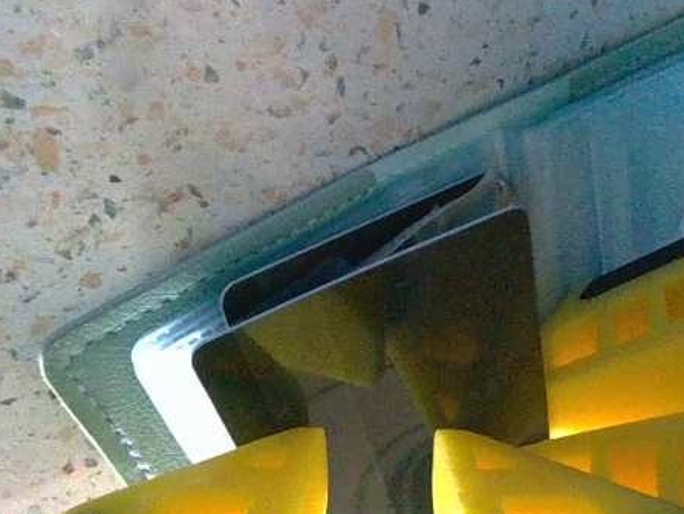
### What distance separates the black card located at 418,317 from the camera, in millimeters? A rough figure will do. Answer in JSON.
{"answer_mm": 91}

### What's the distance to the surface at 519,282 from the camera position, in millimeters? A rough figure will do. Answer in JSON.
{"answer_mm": 94}

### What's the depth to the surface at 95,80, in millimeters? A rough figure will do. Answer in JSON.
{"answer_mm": 81}

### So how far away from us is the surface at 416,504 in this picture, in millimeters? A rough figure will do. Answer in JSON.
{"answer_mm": 105}

